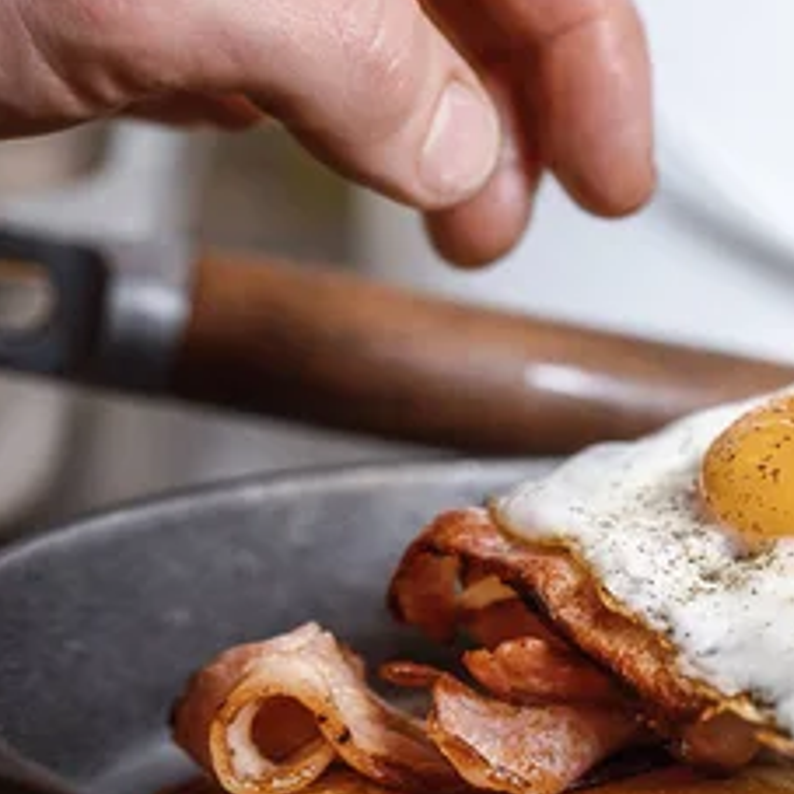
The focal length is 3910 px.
Find the depth of the spot at (x=344, y=522). Answer: 0.625 metres
Please report the distance between the lens and the riveted handle seen at (x=435, y=365). Answer: 0.678 metres
Tell me the distance between the spot at (x=704, y=379) and the riveted handle seen at (x=435, y=365). Answer: 0.047 metres
For this image, determine the depth of the spot at (x=295, y=522). Answer: 0.620 metres
What's the straight distance from the spot at (x=295, y=522) over to the spot at (x=344, y=522)? Answer: 0.008 metres
